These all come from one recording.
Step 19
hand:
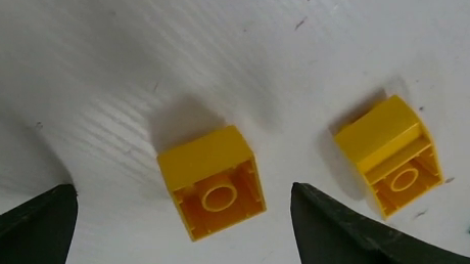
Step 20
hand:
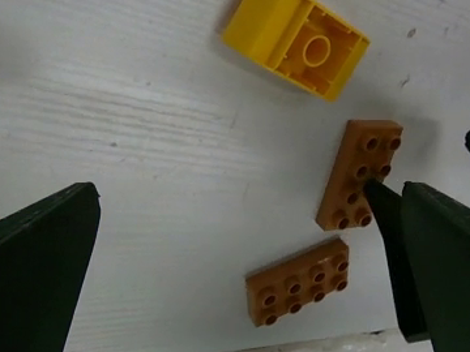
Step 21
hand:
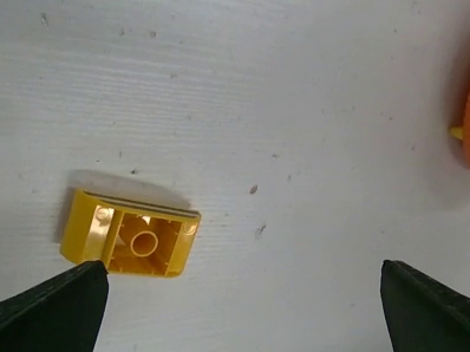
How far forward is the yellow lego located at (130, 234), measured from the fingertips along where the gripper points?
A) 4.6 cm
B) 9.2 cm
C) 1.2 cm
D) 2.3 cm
A
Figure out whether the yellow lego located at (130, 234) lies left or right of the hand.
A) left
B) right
A
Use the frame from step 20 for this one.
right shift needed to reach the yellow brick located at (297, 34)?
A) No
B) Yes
B
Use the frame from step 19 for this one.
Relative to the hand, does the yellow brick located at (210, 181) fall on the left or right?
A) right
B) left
A
